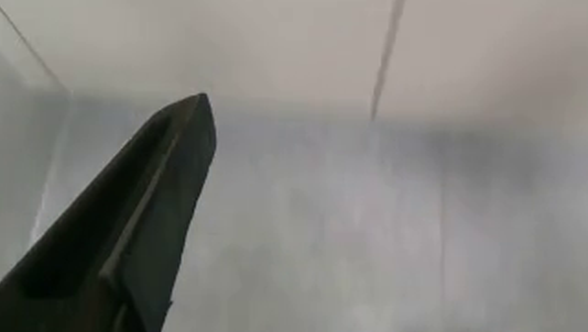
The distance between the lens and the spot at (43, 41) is 0.712 m.
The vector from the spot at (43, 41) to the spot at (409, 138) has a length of 0.516 m.
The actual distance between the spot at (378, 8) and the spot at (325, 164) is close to 0.363 m.
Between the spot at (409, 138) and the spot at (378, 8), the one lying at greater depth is the spot at (409, 138).
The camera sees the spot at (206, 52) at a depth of 0.700 m.
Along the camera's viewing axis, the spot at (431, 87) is 0.724 m out.
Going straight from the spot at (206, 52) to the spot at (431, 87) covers 0.271 m.
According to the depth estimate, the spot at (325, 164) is 0.913 m from the camera.
